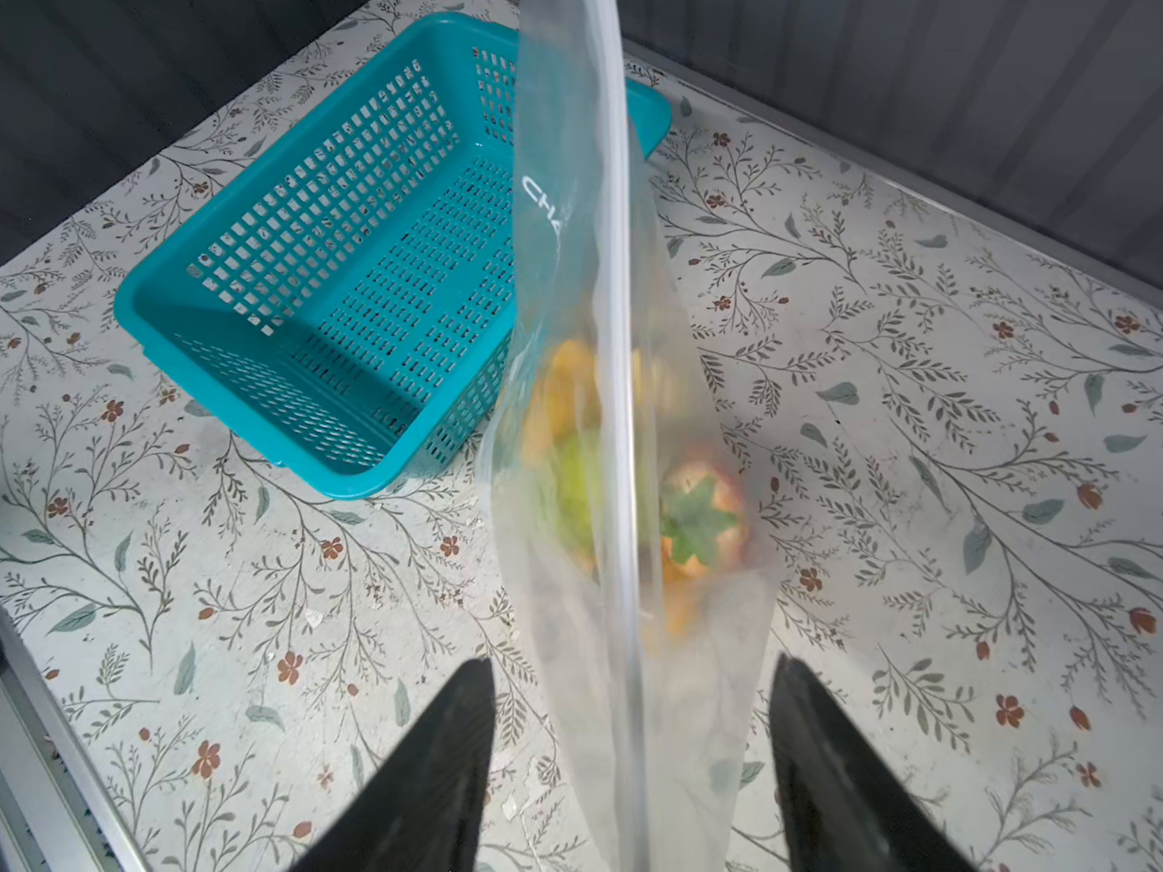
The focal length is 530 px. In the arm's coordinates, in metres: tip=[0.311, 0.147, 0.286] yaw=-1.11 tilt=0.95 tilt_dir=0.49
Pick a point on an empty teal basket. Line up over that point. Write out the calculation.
Empty teal basket: at (150, 337)
Going straight down, the gripper lands at: (651, 686)
Gap right in the picture: about -0.322 m
Gap up in the picture: about 0.195 m
Picture right, in the arm's axes = (cos(yaw), sin(yaw)) = (cos(-1.11), sin(-1.11)) = (0.445, -0.896)
Picture up, in the arm's axes = (-sin(yaw), cos(yaw)) = (0.896, 0.445)
Move = gap right * picture right + gap up * picture up = -0.322 * (0.445, -0.896) + 0.195 * (0.896, 0.445) = (0.031, 0.375) m
Goal = tip + move = (0.311, 0.147) + (0.031, 0.375) = (0.342, 0.522) m
Length of the move = sqrt(0.031^2 + 0.375^2) = 0.376 m
Lined up already (within 0.02 m)? 0.376 >= 0.02, so no
